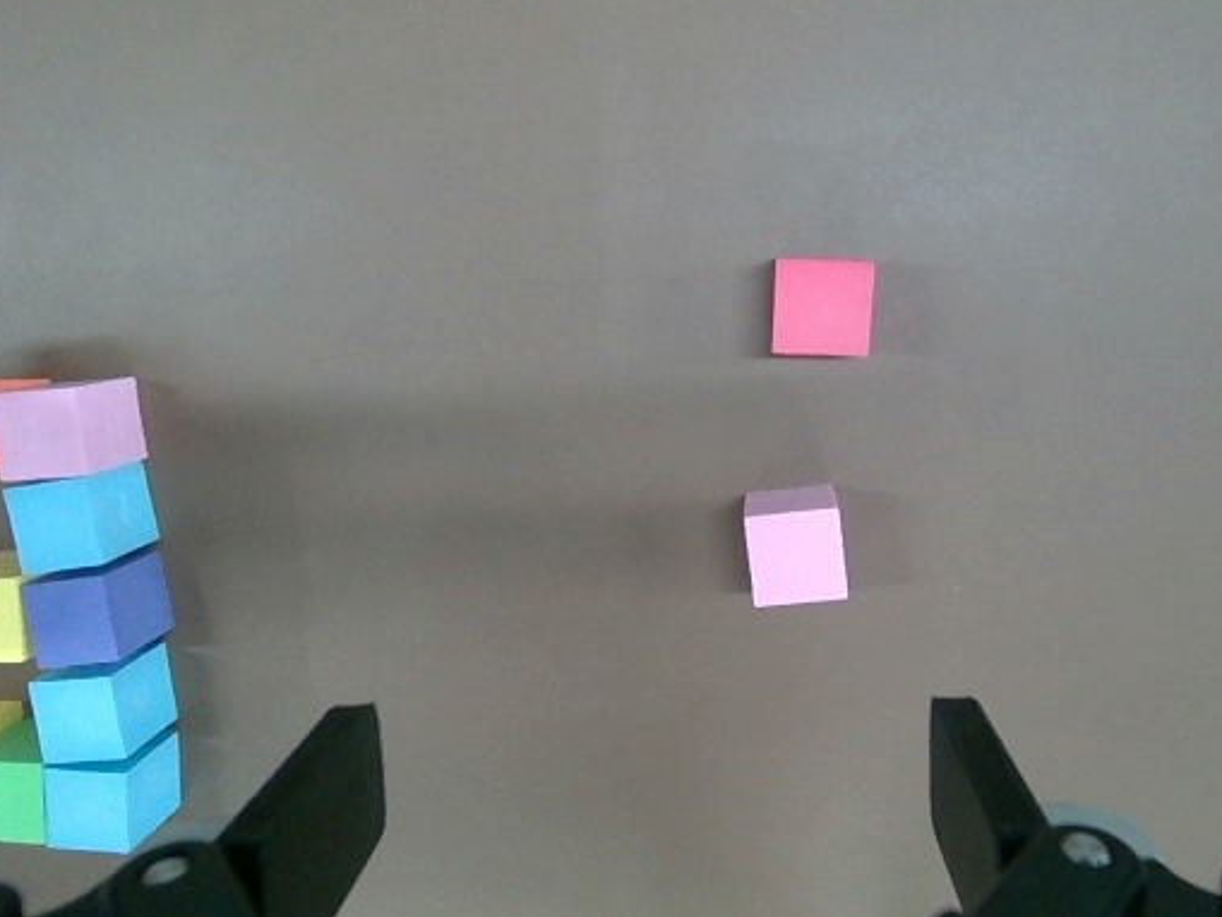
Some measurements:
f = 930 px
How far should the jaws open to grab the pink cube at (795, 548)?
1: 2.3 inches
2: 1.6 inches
1
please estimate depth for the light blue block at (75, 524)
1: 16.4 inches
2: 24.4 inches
2
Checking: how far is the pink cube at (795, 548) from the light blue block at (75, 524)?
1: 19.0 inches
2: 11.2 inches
1
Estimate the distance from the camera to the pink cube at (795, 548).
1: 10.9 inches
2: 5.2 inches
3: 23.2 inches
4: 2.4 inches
3
